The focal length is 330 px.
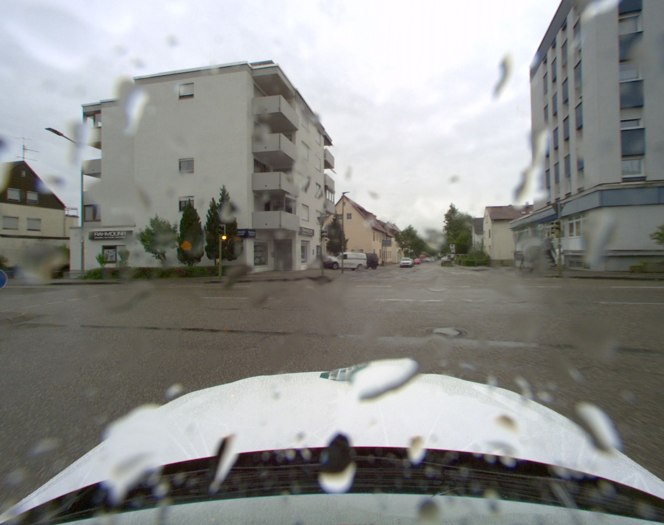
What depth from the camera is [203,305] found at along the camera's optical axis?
9.96 meters

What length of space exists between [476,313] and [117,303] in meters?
10.7

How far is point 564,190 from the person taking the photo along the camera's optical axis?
2427 centimetres

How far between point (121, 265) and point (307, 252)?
47.5 ft

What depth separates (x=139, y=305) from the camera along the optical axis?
10423 mm

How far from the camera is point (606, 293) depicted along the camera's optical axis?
31.4 feet

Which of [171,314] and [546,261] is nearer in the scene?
[171,314]

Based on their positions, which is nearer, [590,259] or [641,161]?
[641,161]

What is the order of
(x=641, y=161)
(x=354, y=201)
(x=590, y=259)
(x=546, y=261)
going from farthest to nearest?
(x=354, y=201) > (x=546, y=261) > (x=590, y=259) > (x=641, y=161)

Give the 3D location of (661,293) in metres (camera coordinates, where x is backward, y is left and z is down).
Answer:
(-9.16, -9.39, 0.86)

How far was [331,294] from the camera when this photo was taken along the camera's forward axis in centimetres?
1129

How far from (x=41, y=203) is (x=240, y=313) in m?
38.1

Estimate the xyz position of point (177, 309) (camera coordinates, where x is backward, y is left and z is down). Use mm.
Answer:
(-9380, 4283, 1278)

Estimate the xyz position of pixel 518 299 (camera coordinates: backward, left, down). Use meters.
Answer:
(-8.92, -5.10, 0.99)

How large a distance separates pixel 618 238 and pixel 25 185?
49.0 metres

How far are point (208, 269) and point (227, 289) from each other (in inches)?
295

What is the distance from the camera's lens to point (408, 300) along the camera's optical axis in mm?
9376

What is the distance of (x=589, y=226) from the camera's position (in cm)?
2069

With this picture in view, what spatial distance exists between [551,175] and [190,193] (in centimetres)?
2915

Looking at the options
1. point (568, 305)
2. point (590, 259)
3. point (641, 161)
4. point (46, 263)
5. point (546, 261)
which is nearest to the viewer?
point (568, 305)

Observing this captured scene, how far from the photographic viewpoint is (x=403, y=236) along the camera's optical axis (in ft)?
199

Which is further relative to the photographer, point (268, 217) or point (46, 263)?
point (46, 263)

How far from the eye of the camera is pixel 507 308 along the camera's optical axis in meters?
7.79
